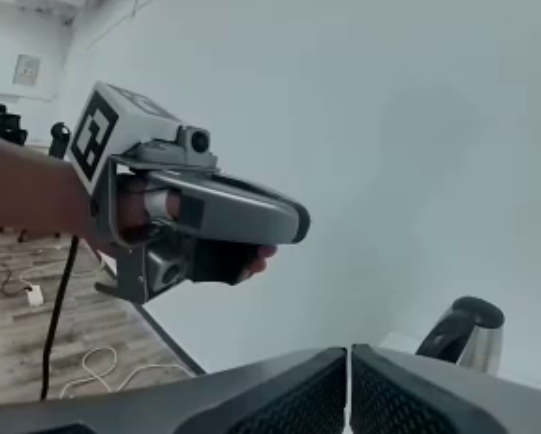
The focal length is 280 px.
Prompt: In three-dimensional space, how far apart are the spot at pixel (363, 200) and the spot at pixel (496, 280)? In centimetres, please.
Response: 40.2cm

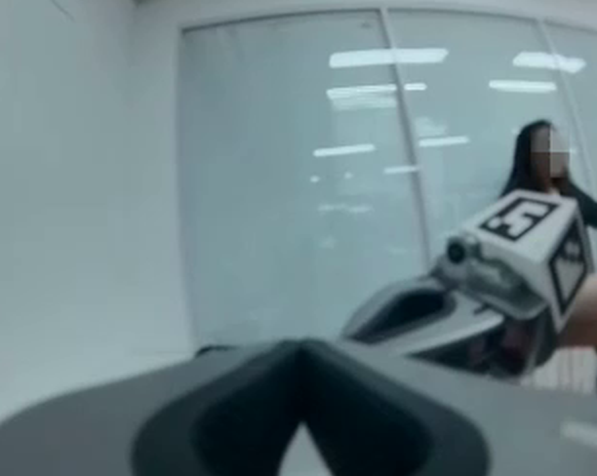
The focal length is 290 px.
Prompt: In three-dimensional space, how far apart are the spot at pixel (420, 90) and the spot at pixel (215, 326)? In centimetres, please.
Response: 145.8cm

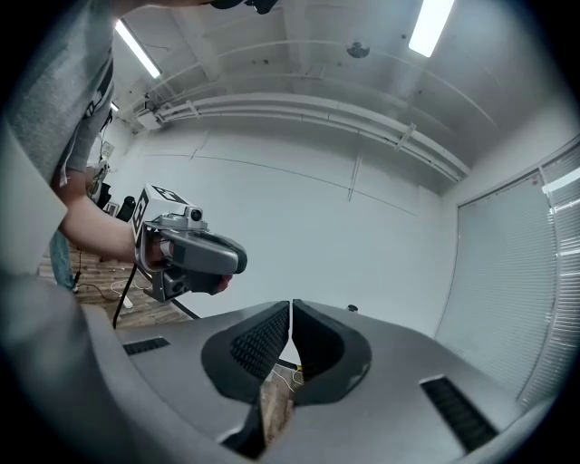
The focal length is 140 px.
Prompt: In three-dimensional space, how far apart are the spot at pixel (316, 134) and the spot at pixel (241, 295)? In centimetres, please.
Response: 226.0cm

